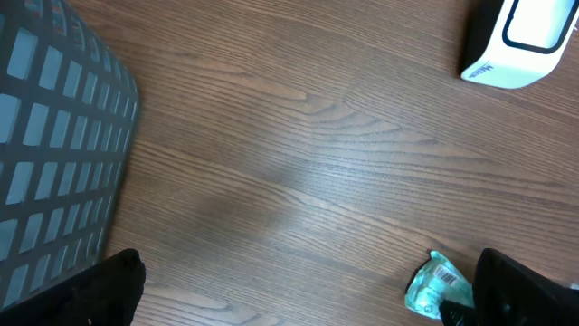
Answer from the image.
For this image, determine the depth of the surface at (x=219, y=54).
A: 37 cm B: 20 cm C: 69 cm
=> A
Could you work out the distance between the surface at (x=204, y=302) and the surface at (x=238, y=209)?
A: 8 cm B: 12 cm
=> B
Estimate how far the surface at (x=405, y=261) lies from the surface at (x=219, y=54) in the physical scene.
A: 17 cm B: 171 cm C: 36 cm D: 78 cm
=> C
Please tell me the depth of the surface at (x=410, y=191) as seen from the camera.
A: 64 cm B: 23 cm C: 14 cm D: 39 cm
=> D
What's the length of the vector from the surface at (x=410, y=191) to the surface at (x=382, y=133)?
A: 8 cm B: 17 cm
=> A
